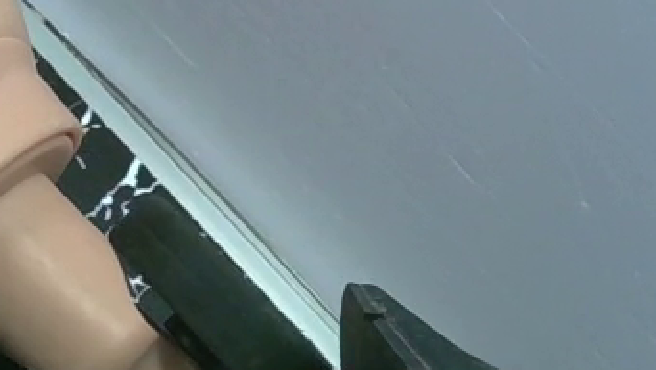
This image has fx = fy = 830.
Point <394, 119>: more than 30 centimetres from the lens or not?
yes
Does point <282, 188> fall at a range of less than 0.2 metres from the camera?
no
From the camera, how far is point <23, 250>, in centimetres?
12.2
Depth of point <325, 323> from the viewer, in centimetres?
41.7
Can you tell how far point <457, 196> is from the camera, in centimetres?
36.7
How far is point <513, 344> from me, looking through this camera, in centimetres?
39.2
